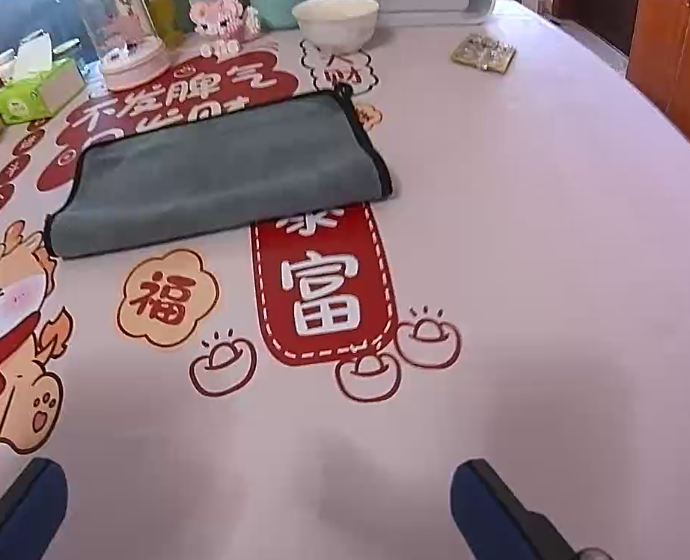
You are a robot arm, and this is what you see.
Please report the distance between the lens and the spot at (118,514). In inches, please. 8.7 in
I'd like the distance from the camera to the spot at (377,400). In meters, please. 0.265 m
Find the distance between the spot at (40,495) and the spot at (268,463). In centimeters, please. 17.4 cm
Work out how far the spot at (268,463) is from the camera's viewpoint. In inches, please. 9.6 in
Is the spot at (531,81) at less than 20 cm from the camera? no
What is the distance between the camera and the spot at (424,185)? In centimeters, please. 38.3 cm
